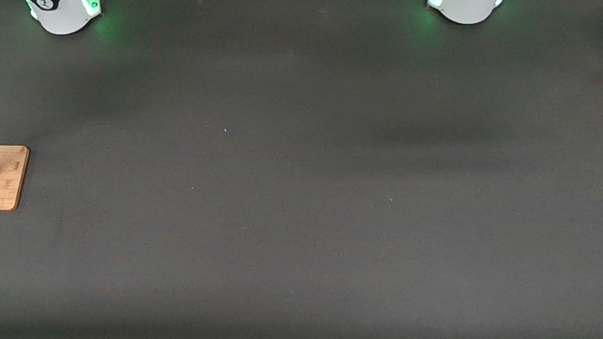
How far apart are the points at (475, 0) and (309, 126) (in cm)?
49.2
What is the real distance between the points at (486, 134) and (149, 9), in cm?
89.6
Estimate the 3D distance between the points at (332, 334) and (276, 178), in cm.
35.4
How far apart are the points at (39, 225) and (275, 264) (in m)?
0.53
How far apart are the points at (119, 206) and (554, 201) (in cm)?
95.8
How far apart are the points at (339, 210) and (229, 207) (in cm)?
24.5
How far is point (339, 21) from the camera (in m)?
1.24
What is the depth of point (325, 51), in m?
1.22
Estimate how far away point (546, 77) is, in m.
1.17
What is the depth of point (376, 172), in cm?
110.2
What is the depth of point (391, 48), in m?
1.21
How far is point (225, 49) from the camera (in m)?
1.22
